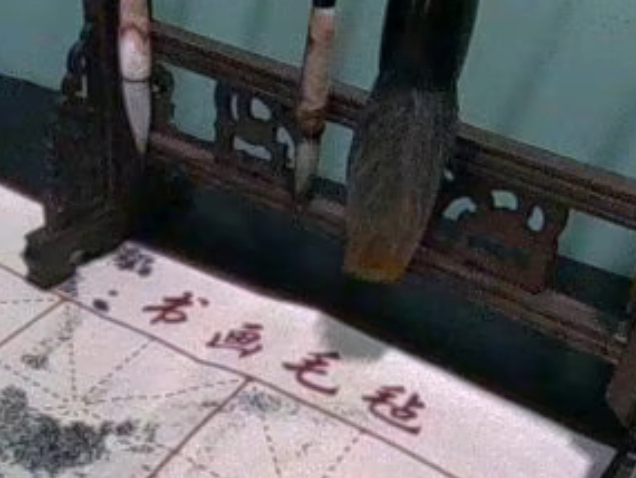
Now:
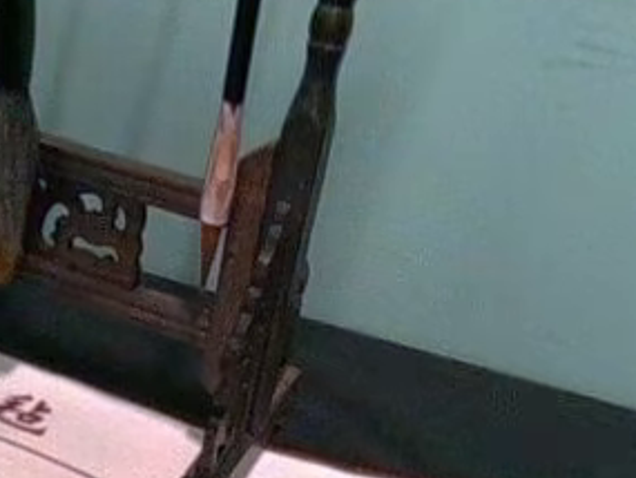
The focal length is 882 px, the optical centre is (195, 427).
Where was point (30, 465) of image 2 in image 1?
[407, 469]
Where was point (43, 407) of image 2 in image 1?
[416, 401]
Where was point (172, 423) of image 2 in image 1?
[554, 428]
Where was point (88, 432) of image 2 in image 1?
[464, 434]
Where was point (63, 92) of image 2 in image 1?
hidden
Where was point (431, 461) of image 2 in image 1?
out of view
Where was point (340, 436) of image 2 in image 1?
out of view
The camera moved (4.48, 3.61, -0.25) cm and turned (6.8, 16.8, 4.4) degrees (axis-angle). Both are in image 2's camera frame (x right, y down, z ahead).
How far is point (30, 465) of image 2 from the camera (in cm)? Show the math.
Match in image 1: (407, 469)
Lens distortion: small
With the camera's turn undone = (407, 469) rotated by (-6.8, -16.8, -4.4) degrees = (152, 567)
Parallax in x = 152 - 30 = 122 px
Pixels from centre = 152 - 195 = -43 px
Depth = (focal length · move right - pixels from centre · move ahead) / parallax = (882 · 4.48 - (-43) · (-0.25)) / 122 = (3951.36 - 10.75) / 122 = 3940.61 / 122 = 32.3 cm
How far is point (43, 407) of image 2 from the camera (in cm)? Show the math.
Match in image 1: (416, 401)
Lens distortion: small
With the camera's turn undone = (416, 401) rotated by (-6.8, -16.8, -4.4) degrees = (155, 499)
Parallax in x = 155 - 43 = 112 px
Pixels from centre = 155 - 195 = -40 px
Depth = (focal length · move right - pixels from centre · move ahead) / parallax = (882 · 4.48 - (-40) · (-0.25)) / 112 = (3951.36 - 10) / 112 = 3941.36 / 112 = 35.2 cm
